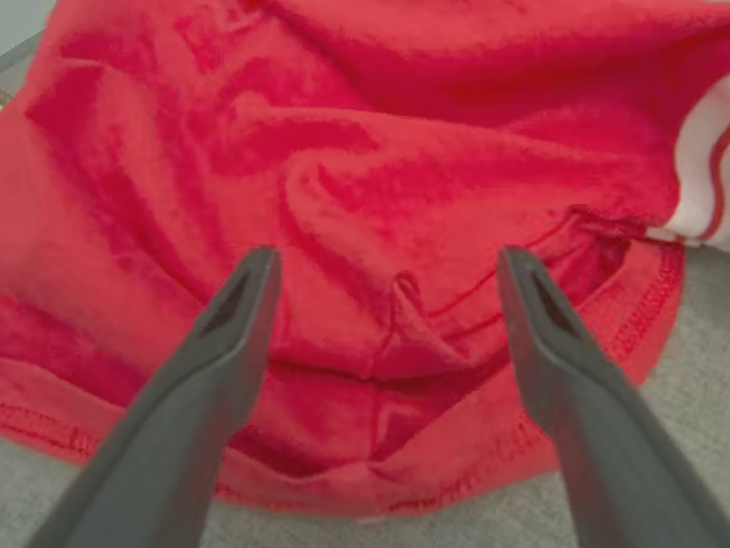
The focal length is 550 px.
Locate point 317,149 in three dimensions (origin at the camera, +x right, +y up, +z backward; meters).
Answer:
(-0.014, 0.038, -0.167)

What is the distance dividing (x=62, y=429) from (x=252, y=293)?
9.0 centimetres

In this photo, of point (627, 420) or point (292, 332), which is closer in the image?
point (627, 420)

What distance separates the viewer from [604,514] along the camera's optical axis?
7.0 centimetres

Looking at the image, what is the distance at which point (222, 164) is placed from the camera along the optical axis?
16.8cm

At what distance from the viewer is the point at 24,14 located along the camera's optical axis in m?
0.529

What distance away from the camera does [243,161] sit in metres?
0.168

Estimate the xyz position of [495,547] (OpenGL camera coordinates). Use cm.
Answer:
(3.0, -6.3, -13.0)

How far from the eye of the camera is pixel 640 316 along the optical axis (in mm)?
151

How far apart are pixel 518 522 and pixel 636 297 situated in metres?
0.069

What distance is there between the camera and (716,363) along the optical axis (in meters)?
0.149

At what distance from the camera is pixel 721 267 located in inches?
6.44

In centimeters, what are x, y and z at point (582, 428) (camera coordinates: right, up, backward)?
(3.0, -2.1, -7.6)

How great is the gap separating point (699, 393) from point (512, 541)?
64 millimetres

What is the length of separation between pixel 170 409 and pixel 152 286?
8.4cm

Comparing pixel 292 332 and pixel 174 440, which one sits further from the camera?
pixel 292 332

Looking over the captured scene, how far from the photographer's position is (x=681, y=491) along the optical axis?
0.215 ft

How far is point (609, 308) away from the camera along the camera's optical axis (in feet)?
0.495

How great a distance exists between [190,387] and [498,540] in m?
0.089

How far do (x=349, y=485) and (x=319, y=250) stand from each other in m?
0.061
